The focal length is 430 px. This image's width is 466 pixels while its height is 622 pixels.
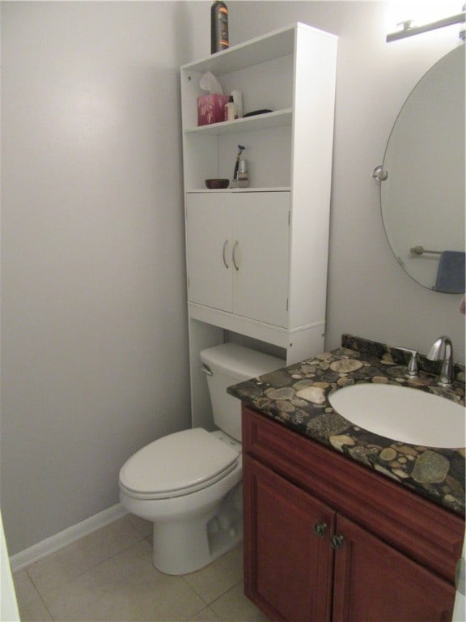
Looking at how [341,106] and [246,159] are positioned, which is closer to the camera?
[341,106]

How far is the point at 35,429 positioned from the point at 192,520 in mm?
719

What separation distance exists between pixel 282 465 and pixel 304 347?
54 centimetres

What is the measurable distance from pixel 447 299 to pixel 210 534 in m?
1.41

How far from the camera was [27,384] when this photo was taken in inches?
65.6

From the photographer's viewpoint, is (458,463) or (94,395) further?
(94,395)

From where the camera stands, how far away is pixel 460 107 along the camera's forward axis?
3.98 ft

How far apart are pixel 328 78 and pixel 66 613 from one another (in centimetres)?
212

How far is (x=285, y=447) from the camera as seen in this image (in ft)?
3.99

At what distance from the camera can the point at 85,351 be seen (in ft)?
5.91

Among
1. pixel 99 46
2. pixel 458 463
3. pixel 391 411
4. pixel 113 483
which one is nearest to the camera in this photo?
pixel 458 463

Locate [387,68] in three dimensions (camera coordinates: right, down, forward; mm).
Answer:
(491, -768, 1367)

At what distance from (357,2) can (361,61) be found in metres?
0.18

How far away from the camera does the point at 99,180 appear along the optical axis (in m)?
1.71

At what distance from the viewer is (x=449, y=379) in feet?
4.27

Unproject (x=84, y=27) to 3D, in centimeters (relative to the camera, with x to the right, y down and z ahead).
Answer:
(-54, -104, 158)

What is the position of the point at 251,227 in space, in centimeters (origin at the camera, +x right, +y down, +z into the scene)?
(7, -32, 164)

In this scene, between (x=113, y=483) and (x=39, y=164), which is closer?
(x=39, y=164)

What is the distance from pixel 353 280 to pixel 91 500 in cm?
150

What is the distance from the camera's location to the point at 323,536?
1.15m

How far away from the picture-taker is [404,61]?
1.32m

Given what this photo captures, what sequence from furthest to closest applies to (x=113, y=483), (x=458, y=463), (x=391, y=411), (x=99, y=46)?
(x=113, y=483)
(x=99, y=46)
(x=391, y=411)
(x=458, y=463)

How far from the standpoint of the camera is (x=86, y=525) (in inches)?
76.4
